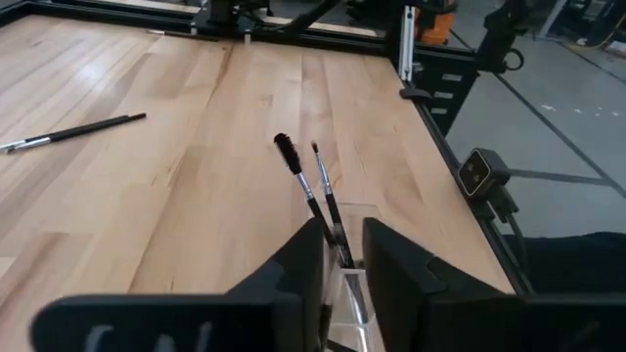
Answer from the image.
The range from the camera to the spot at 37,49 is fifty-one centimetres.
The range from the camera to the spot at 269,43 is sixty-seven centimetres.
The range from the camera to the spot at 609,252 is fifty centimetres.
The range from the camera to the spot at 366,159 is forty-two centimetres.
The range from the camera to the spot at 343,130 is forty-six centimetres.
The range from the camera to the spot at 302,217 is thirty-three centimetres.
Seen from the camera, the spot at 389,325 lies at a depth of eight centimetres.
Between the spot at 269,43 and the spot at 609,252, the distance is seventy-two centimetres.
